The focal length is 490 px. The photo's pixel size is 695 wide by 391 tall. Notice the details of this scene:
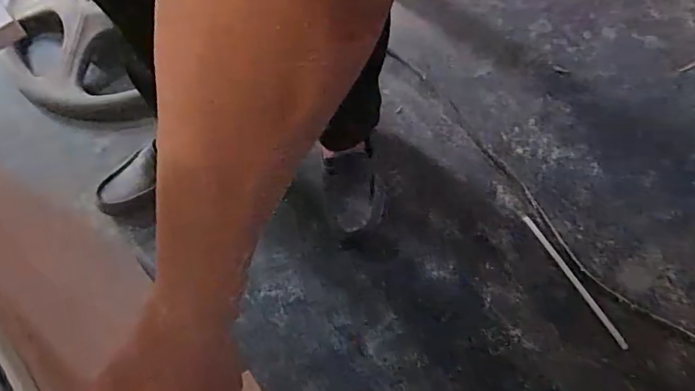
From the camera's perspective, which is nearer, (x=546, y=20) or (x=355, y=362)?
(x=355, y=362)

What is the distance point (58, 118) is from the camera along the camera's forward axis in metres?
0.946

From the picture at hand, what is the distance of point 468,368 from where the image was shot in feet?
2.483

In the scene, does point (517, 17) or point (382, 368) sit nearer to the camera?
point (382, 368)

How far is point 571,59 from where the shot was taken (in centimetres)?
99.5

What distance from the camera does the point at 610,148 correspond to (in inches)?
34.10

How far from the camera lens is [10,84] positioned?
36.99 inches

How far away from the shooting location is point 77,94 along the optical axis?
95.5cm

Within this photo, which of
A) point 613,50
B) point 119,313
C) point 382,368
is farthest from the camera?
point 613,50

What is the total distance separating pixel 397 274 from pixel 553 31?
0.630m

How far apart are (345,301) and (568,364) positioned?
34.9 centimetres

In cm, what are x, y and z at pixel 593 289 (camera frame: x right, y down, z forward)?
(38.8, 14.9, 77.9)

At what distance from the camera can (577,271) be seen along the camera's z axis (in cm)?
78.7

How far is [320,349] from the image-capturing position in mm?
780

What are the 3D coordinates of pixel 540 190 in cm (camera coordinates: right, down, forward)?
(33.1, -0.8, 84.7)

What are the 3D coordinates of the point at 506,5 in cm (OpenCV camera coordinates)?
(32.2, -38.5, 100.1)

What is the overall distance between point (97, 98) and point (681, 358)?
1.089m

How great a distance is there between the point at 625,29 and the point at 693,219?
1.356ft

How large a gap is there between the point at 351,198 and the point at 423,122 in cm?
23.4

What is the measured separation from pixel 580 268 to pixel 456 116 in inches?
13.58

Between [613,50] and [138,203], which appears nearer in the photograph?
[138,203]

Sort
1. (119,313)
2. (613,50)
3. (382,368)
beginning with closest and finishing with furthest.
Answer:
(382,368) → (119,313) → (613,50)

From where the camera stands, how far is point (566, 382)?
73.3 cm
